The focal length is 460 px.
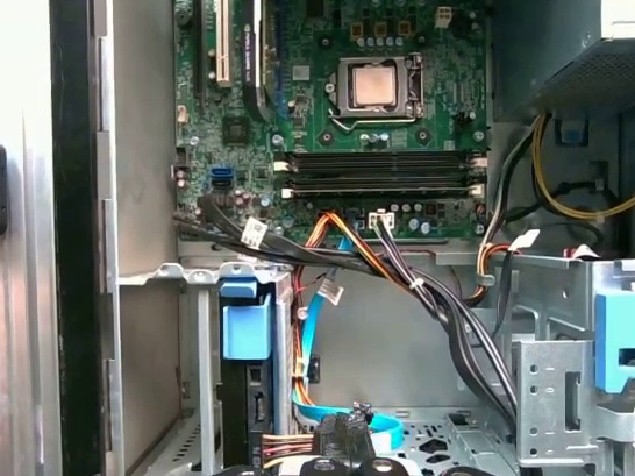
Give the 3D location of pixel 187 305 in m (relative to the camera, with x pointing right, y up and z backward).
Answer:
(-0.108, -0.056, -0.379)

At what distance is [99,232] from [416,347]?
26.5 cm

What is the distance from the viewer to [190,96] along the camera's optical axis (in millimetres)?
366

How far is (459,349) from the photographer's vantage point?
0.27 meters

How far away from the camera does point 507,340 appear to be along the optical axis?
12.04 inches

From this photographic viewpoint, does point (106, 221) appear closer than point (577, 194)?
Yes

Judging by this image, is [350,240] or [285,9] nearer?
[350,240]

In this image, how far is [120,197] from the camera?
0.27 metres

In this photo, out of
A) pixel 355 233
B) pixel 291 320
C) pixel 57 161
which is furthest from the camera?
pixel 355 233

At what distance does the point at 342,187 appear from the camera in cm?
35.0

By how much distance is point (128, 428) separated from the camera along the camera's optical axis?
26.5 centimetres

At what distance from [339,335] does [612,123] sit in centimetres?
27.7

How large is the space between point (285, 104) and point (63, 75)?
0.18 meters

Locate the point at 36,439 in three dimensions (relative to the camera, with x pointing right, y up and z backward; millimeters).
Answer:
(-244, -175, -389)

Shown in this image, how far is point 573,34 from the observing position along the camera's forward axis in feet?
0.80

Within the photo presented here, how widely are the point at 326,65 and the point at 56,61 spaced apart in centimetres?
20.6

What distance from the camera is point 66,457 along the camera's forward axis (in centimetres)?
20.8

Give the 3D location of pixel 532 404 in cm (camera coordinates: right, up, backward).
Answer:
(10.2, -7.9, -21.4)

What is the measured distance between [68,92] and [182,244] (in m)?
0.18

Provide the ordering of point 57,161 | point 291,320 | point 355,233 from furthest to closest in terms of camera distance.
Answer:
point 355,233 > point 291,320 > point 57,161

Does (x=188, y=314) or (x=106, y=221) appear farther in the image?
(x=188, y=314)

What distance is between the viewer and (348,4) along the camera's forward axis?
1.192 feet

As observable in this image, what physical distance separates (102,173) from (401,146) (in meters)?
0.23
